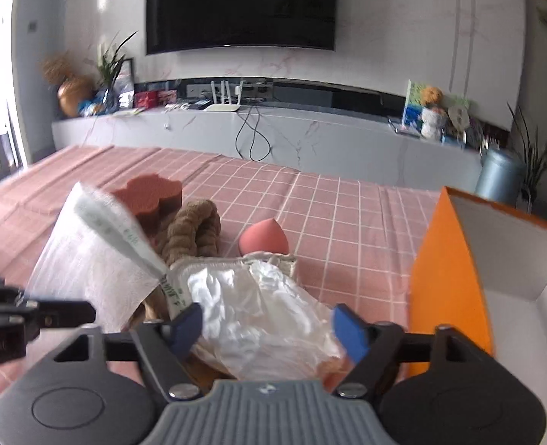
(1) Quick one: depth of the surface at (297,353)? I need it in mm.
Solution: 167
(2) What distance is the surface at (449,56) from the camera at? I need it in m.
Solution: 1.156
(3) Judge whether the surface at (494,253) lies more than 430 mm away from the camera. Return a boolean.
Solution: False
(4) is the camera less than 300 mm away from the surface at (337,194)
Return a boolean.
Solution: False
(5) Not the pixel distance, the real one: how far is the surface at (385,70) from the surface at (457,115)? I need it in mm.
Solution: 465
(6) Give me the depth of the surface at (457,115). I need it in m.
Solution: 1.254
